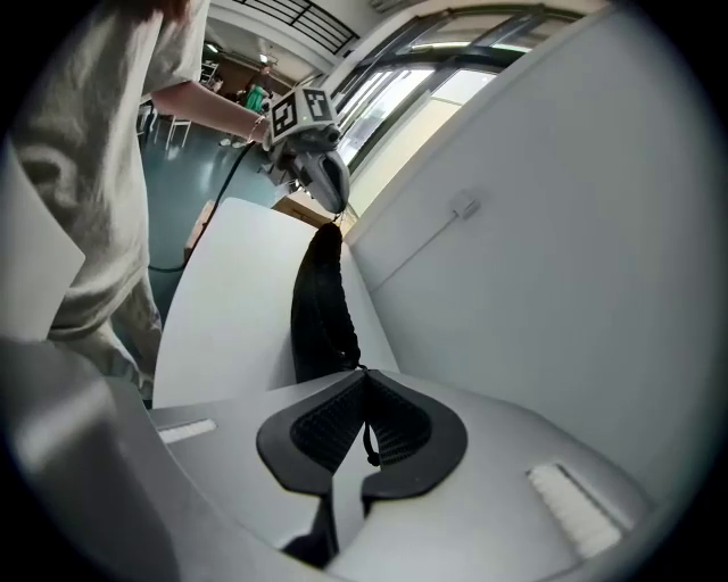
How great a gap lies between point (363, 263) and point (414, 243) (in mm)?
296

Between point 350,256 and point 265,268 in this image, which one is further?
point 350,256

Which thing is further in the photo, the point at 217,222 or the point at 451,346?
the point at 451,346

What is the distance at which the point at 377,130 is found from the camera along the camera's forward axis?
135.7 centimetres

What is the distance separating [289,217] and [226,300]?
52.0cm

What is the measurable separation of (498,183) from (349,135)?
2021 millimetres

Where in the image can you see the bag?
(320, 313)

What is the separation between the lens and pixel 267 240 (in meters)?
0.521

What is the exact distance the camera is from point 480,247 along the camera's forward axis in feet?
1.686

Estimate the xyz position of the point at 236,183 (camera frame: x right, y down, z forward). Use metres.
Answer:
(-1.995, -1.561, 1.999)

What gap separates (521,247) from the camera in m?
0.421

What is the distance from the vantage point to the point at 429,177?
0.662 metres

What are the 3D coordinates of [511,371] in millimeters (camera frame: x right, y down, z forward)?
(457, 272, 405)

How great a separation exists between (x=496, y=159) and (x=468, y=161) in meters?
0.116

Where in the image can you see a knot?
(366, 438)

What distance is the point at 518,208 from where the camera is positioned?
42.6 centimetres

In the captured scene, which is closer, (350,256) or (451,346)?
(451,346)

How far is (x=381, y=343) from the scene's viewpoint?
568 millimetres

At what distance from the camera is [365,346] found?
50.9 cm
